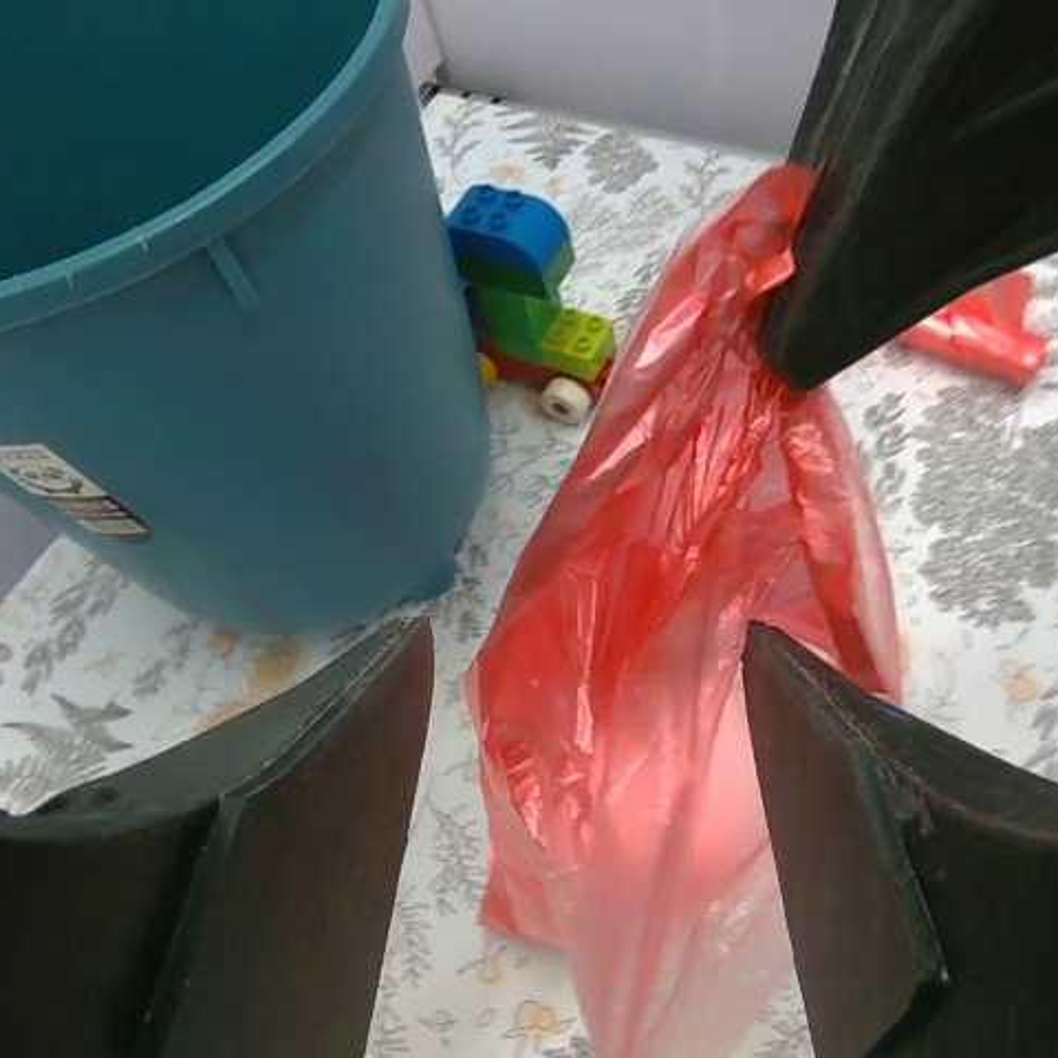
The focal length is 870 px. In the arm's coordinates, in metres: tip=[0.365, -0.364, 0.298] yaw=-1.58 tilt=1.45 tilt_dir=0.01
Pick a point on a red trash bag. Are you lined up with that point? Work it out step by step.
Red trash bag: at (713, 508)
Where the gripper would land, going straight down: (587, 641)
Error right in the image ≈ 0.022 m
Error up in the image ≈ 0.010 m
Image right, in the arm's axes = (cos(yaw), sin(yaw)) = (cos(-1.58), sin(-1.58)) = (-0.009, -1.000)
Image up, in the arm's axes = (-sin(yaw), cos(yaw)) = (1.000, -0.009)
Move = error right × image right + error up × image up = 0.022 × (-0.009, -1.000) + 0.010 × (1.000, -0.009) = (0.010, -0.022) m
Target = tip + move = (0.365, -0.364) + (0.010, -0.022) = (0.375, -0.386) m
Length of the move = √(0.010² + (-0.022)²) = 0.024 m
Lined up (within 0.02 m)? 0.024 ≥ 0.02, so no
